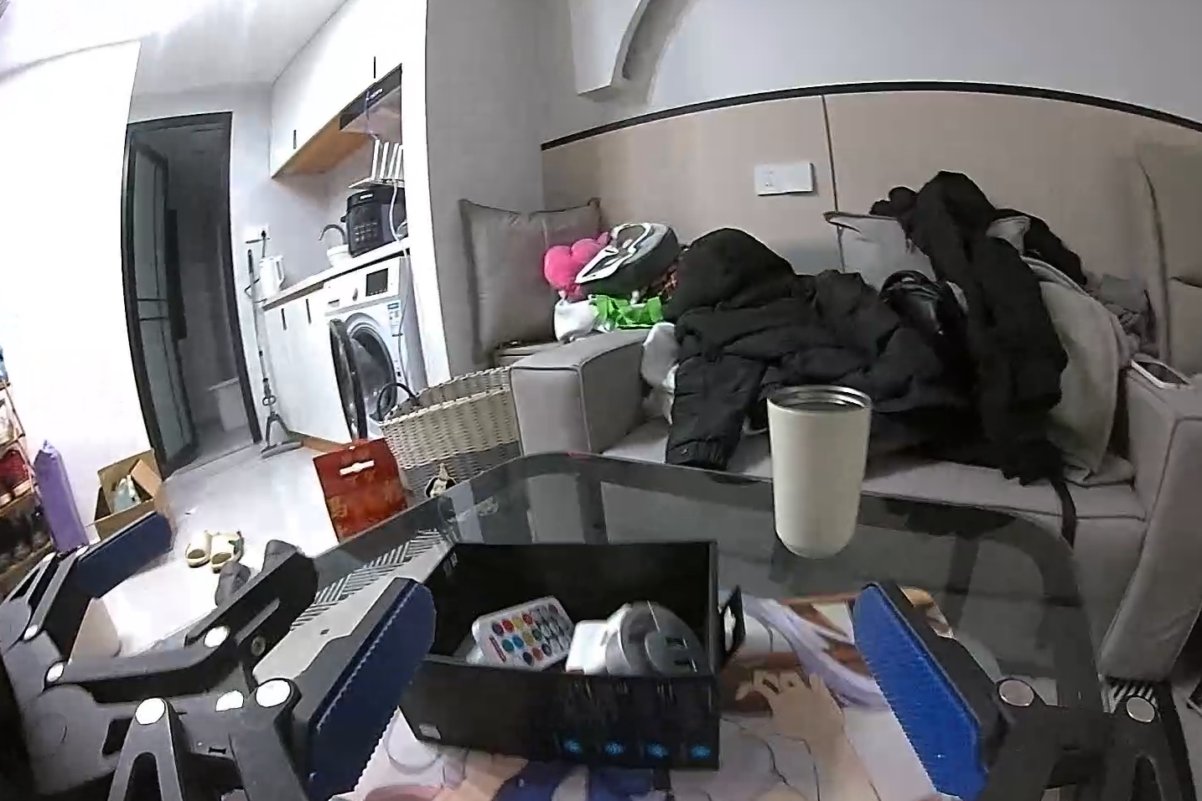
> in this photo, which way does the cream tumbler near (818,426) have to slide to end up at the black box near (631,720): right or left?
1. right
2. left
2. left
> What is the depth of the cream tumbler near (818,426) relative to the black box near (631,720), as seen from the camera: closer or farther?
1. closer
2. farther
2. farther
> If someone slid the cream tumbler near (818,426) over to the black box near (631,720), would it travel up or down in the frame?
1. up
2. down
2. down
